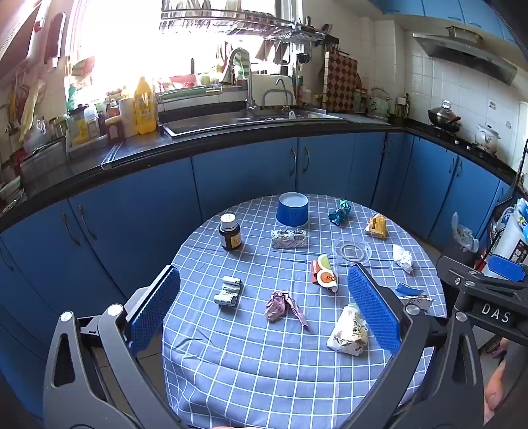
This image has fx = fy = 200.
Question: To slide the white tissue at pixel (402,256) away from the centre of the photo, which side of it should you push on, right or left?
A) left
B) right
Answer: A

Question: If the image is cropped to the columns between its left edge and the blue cup's center, is the white tissue's center inside the crop?
A) no
B) yes
Answer: A

Question: A horizontal scan of the image sees the blue wrapper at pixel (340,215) before the brown pill bottle at pixel (230,230). At which edge, right or left, does the scan finish?
A) right
B) left
Answer: B

Question: Taking x as the pixel column, increasing rightward, which object would argmax over x return: the blue wrapper or the brown pill bottle at pixel (230,230)?
A) the brown pill bottle
B) the blue wrapper
Answer: B

